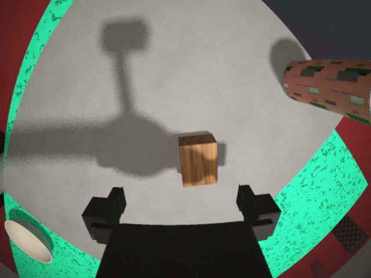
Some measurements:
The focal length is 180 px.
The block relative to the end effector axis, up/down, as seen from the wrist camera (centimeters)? up 1.9cm
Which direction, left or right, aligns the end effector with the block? right
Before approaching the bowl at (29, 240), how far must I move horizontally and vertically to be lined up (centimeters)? left 36.4cm, down 21.2cm
